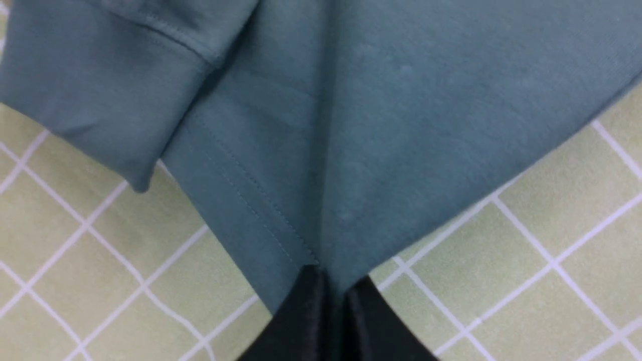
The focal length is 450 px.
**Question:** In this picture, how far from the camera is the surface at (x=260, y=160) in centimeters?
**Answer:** About 16.1 cm.

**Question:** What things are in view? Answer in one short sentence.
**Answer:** A blue-grey cloth, a tile-patterned surface with pale lines, and dark gripper fingers are in view.

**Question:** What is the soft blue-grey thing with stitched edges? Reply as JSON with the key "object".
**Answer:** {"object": "piece of cloth, possibly a garment"}

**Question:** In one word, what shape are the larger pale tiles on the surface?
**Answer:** Square

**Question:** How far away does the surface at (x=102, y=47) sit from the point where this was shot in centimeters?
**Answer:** About 16.6 cm.

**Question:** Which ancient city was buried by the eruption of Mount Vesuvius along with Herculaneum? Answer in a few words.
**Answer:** Pompeii

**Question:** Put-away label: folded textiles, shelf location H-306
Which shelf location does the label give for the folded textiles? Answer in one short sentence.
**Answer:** The label gives shelf location H-306.

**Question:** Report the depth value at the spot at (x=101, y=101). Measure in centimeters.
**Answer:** About 16.8 cm.

